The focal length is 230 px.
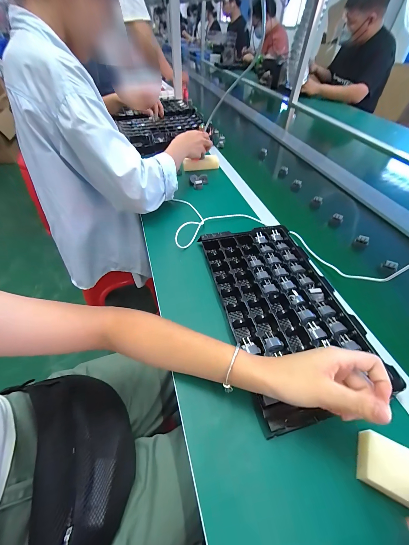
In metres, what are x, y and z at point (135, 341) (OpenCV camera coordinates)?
(-0.095, 0.095, 0.311)

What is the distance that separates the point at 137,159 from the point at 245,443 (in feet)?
1.815

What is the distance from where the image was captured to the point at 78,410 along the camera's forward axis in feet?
1.173

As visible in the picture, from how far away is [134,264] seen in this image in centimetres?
72.3

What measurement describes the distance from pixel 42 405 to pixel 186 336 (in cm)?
26.8

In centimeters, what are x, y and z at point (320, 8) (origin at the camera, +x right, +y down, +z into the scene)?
(50.5, -115.3, 98.4)

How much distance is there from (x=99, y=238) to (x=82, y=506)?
1.883 feet

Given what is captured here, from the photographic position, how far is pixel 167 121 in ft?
2.905

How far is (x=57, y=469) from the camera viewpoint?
12.18 inches

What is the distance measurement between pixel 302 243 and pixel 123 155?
17.08 inches

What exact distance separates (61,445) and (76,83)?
0.620 metres

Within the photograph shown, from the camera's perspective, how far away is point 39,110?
44.7 cm

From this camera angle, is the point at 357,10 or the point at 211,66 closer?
the point at 357,10

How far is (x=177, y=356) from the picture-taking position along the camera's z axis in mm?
305

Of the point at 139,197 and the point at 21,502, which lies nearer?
the point at 21,502

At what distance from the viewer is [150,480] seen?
1.206ft

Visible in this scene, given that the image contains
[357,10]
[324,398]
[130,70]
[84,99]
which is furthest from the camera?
[130,70]

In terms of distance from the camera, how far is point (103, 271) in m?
0.704

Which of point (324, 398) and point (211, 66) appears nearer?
point (324, 398)

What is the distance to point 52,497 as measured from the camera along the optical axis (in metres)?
0.291

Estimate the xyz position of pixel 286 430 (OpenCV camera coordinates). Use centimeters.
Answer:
(10.6, 20.4, 29.1)

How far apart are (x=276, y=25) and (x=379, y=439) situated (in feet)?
7.541

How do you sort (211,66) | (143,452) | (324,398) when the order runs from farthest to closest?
(211,66), (143,452), (324,398)
